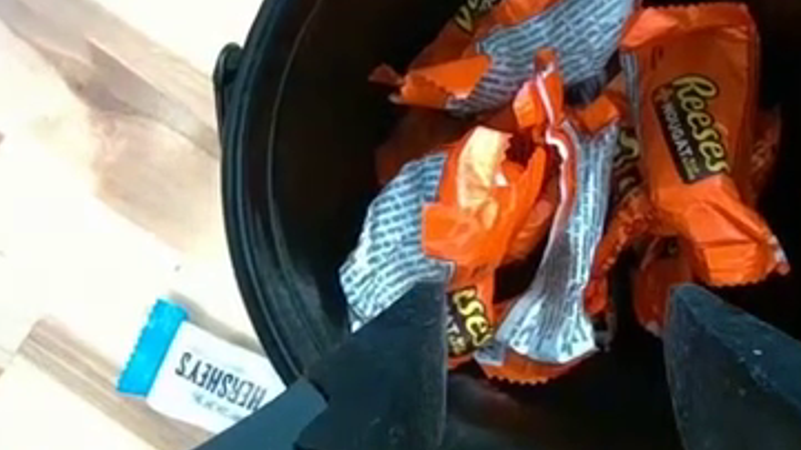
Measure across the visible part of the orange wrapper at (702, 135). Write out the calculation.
True size ≈ 7.6 cm
Endpoints: (686, 6), (722, 283)
Apparent size = √((722 − 686)² + (283 − 6)²) = 279 px
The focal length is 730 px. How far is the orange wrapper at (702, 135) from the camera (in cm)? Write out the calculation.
Depth = focal length × true size ÷ apparent size = 730 × 7.6 ÷ 279 = 19.9 cm
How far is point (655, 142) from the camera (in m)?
0.19
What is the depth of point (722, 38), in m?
0.20
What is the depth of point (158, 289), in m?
0.25
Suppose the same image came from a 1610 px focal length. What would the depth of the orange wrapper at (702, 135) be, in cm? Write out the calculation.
Depth = focal length × true size ÷ apparent size = 1610 × 7.6 ÷ 279 = 43.9 cm
